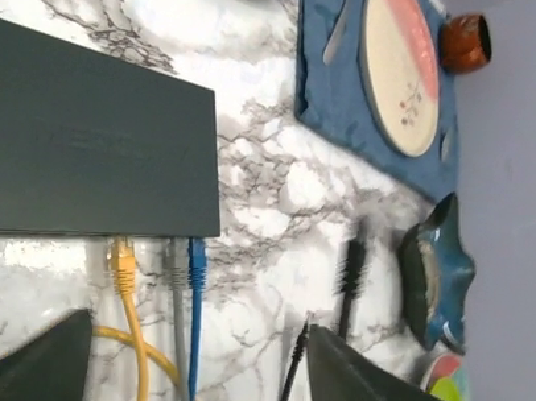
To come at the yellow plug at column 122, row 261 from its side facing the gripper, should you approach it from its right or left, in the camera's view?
Right.
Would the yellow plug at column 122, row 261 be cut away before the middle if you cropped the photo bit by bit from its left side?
Yes.
